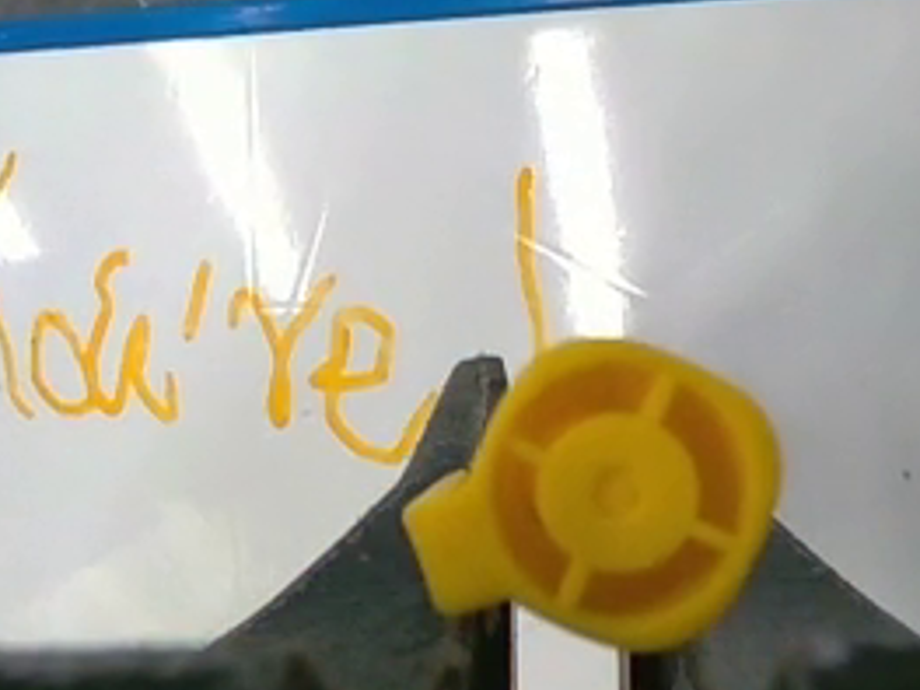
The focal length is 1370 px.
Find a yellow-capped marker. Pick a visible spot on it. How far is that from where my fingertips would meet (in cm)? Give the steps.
Where the fingertips would meet: at (572, 402), depth ≈ 14.9 cm
Yellow-capped marker: at (610, 509), depth ≈ 8.0 cm
Forward = object depth − fingertip depth = 8.0 − 14.9 = -6.9 cm
Right of the fingertips ≈ 0.3 cm
Down from the fingertips ≈ -0.2 cm
Distance = √(forward² + right² + down²) = √((-6.9)² + 0.3² + (-0.2)²) = 6.9 cm
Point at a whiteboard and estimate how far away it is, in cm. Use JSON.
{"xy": [134, 281], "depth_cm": 24.9}
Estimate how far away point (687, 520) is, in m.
0.08
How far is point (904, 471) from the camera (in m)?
0.20
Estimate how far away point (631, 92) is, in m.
0.20
